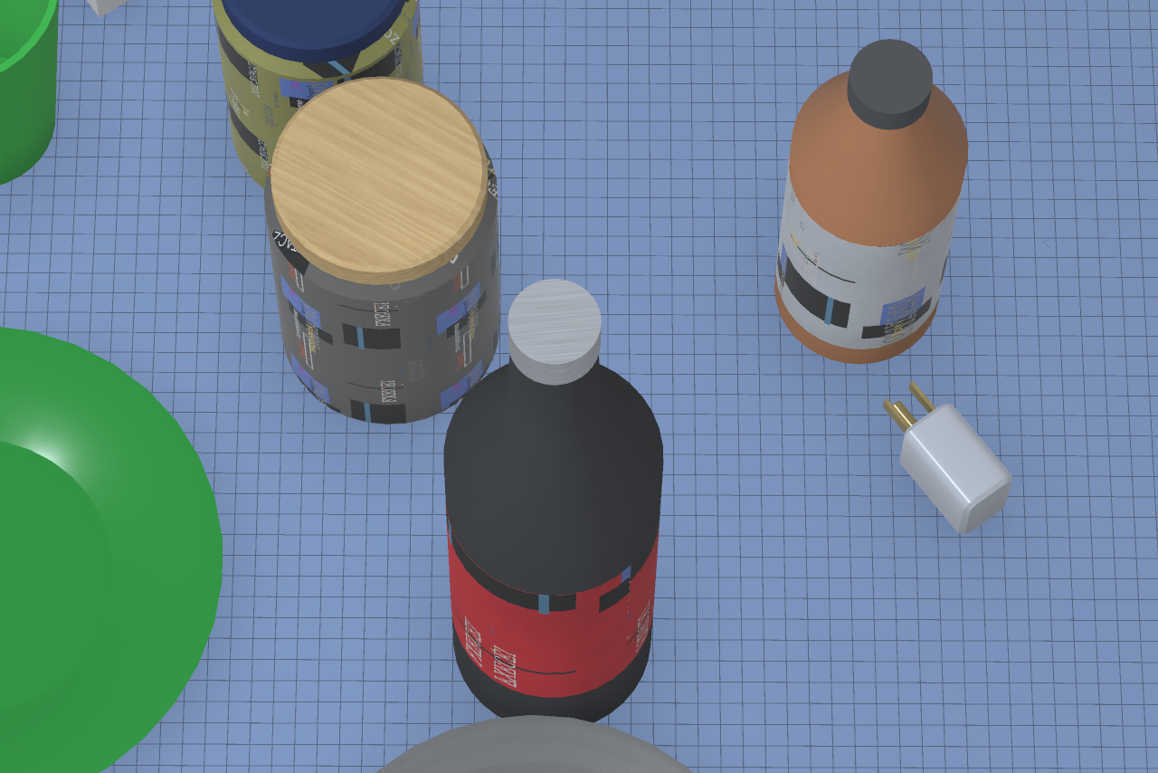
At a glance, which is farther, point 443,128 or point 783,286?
point 783,286

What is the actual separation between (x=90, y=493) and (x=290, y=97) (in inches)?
6.94

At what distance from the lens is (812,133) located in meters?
1.62

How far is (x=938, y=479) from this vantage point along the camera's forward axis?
168.7 centimetres

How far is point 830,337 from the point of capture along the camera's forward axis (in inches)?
67.65

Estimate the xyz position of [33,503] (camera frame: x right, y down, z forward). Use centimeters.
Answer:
(-21.1, 4.5, 170.7)

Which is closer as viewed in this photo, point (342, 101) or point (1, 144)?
point (342, 101)

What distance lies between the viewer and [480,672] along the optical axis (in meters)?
1.65

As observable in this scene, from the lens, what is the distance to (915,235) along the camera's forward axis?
1633 millimetres

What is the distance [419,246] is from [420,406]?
12.5 centimetres

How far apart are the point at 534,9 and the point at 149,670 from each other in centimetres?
32.4

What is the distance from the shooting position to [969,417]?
1729 millimetres

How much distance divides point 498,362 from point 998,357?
0.20 m

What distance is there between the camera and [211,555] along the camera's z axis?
1.69 metres

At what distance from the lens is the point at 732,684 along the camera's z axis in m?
1.69

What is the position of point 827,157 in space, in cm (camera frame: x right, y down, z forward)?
(9.1, -8.4, 161.1)
